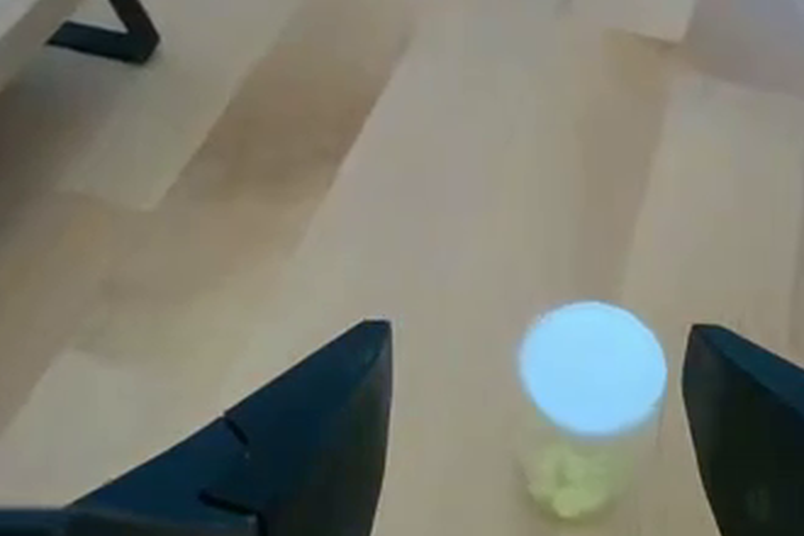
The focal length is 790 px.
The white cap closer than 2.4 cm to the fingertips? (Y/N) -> N.
